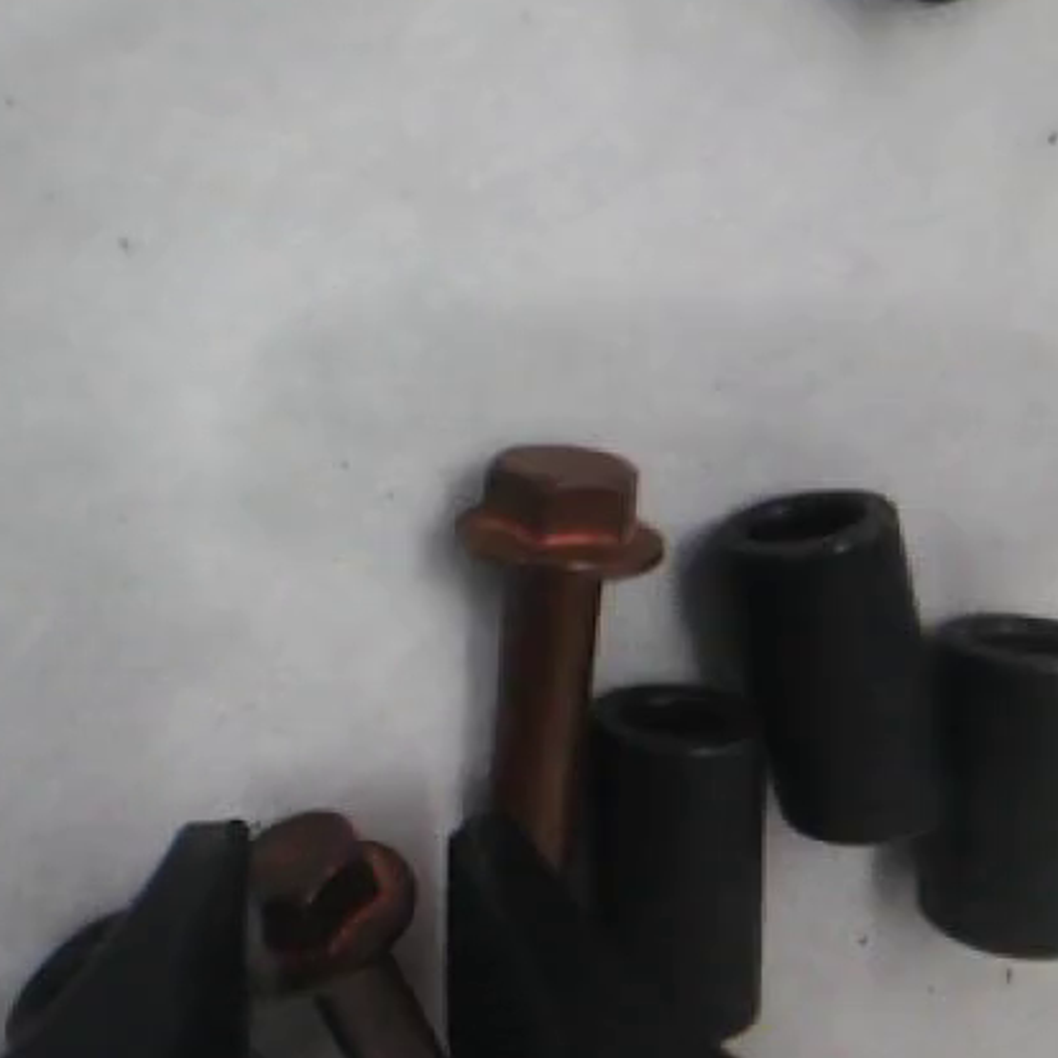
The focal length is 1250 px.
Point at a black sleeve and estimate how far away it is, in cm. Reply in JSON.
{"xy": [681, 847], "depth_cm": 12.6}
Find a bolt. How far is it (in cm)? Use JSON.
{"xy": [333, 888], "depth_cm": 12.1}
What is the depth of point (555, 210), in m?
0.12
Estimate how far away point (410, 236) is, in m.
0.12
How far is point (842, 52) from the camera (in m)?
0.12
